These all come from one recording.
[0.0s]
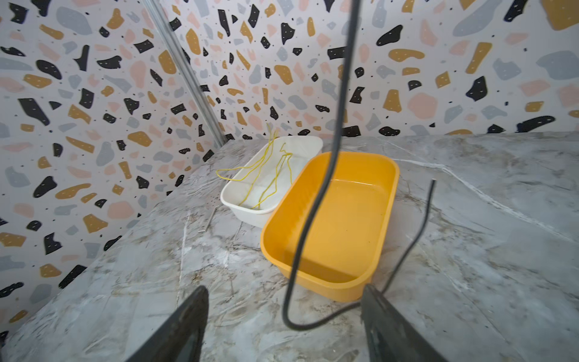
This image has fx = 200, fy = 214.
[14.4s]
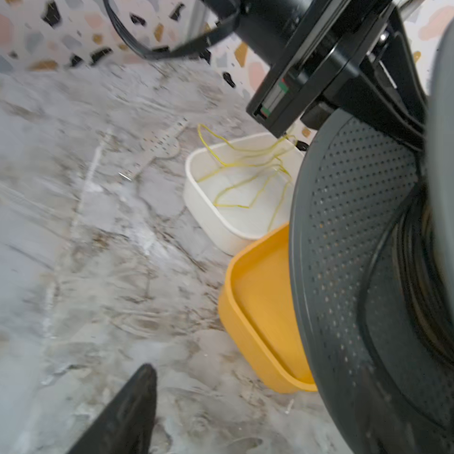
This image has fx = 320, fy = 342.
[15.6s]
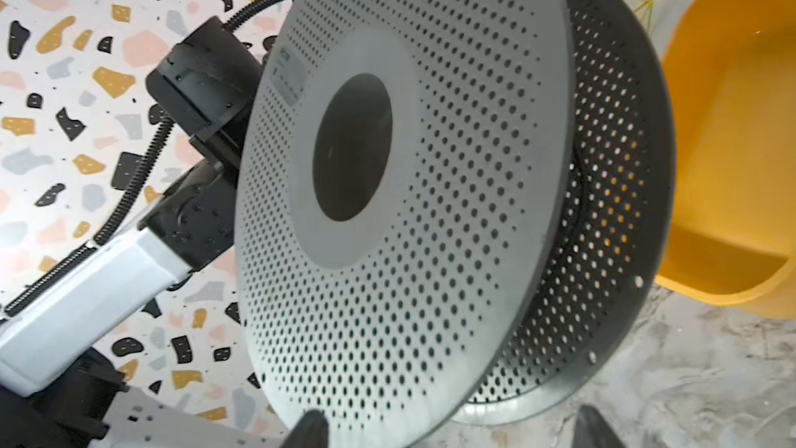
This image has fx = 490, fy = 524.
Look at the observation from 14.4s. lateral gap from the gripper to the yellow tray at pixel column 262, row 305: right 1.1 cm
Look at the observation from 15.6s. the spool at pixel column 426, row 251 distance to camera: 14.2 cm
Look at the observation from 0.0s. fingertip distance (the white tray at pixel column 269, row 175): 44.0 cm
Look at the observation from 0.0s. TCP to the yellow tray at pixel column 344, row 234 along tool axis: 19.8 cm
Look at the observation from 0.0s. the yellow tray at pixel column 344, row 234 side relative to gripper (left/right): right
